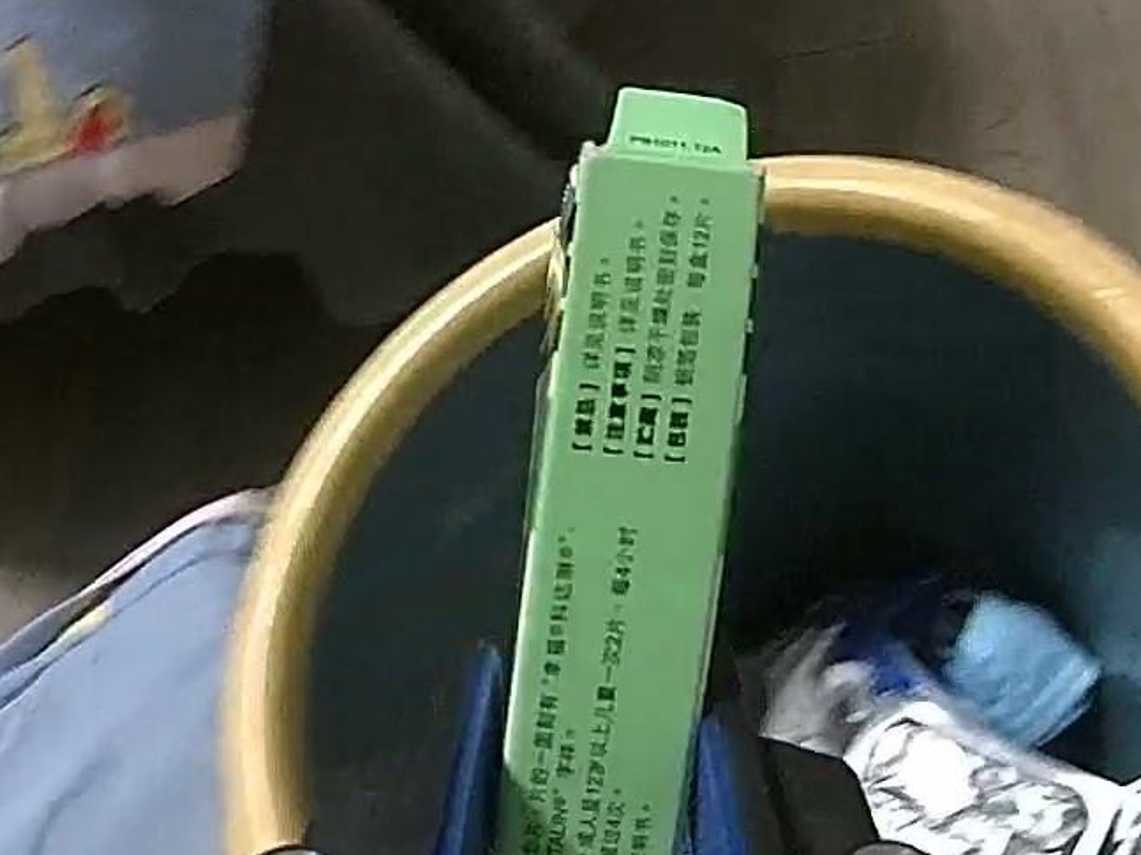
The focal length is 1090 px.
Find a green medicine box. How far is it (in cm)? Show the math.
Pixel: (632, 653)
Endpoints: (512, 660), (708, 682)
Size in the image = √((708 - 512)² + (682 - 660)²) = 197 px
Physical size ≈ 1.9 cm
Depth = focal length × physical size / size in the image = 1090 × 1.9 / 197 = 10.5 cm
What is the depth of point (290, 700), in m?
0.274
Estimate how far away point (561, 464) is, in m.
0.100
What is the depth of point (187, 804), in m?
0.291
